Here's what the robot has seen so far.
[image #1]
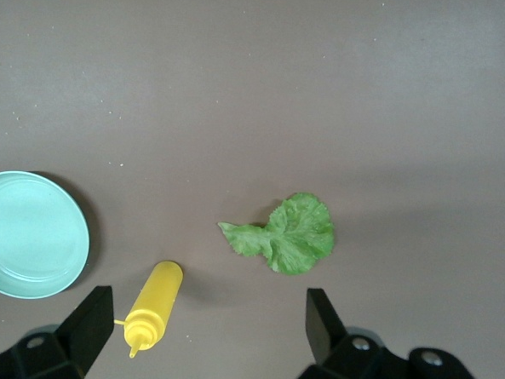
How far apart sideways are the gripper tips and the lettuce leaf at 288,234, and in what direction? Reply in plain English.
The sideways correction needed to align the end effector with the lettuce leaf at 288,234 is 9.4 centimetres right.

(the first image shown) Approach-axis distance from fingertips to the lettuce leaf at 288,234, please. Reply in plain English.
Counting only the direction the gripper points, the lettuce leaf at 288,234 is ahead of the jaw tips by 32.1 centimetres.

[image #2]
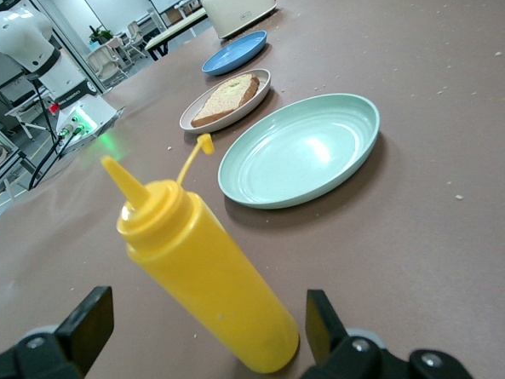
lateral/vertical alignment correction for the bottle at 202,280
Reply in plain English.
Before approaching the bottle at 202,280, the arm must first move 0.6 centimetres left and 0.5 centimetres up.

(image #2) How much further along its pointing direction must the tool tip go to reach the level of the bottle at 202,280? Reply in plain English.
Counting only the direction the gripper points, the bottle at 202,280 is ahead of the jaw tips by 0.7 centimetres.

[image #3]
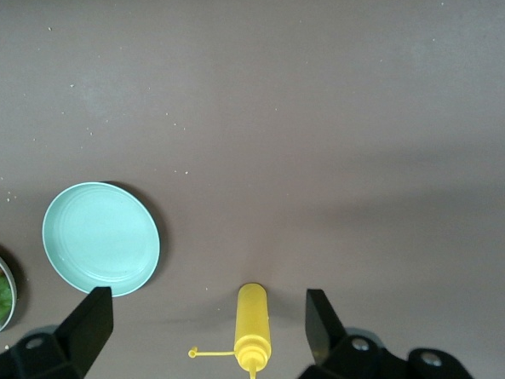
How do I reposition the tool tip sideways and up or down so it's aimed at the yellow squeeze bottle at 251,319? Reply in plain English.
The lateral and vertical move bringing the gripper in line with the yellow squeeze bottle at 251,319 is 3.6 centimetres right and 16.8 centimetres down.

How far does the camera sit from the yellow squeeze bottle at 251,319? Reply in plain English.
In camera coordinates, the yellow squeeze bottle at 251,319 has a depth of 44.8 centimetres.

